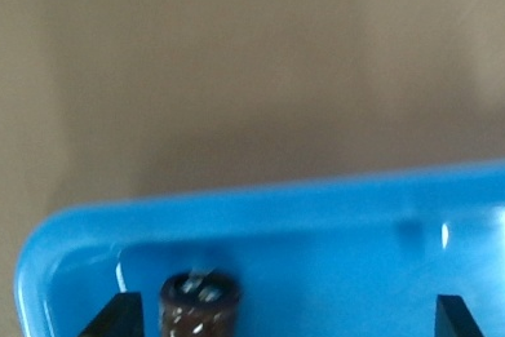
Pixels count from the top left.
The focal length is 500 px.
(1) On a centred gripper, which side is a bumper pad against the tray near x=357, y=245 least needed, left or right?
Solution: Left
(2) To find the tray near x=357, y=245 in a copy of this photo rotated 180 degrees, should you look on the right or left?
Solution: Left
